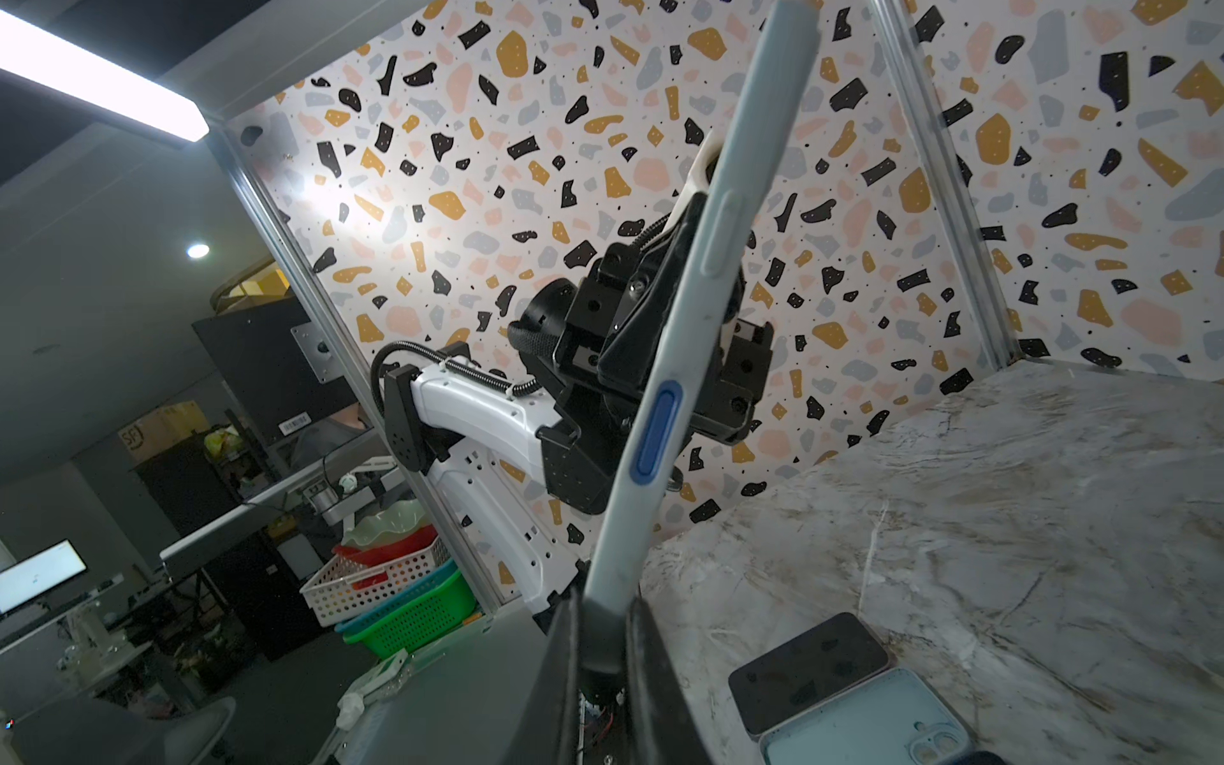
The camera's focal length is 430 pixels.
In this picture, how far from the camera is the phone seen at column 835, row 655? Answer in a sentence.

The distance from the camera to the phone seen at column 835, row 655 is 16.4 in.

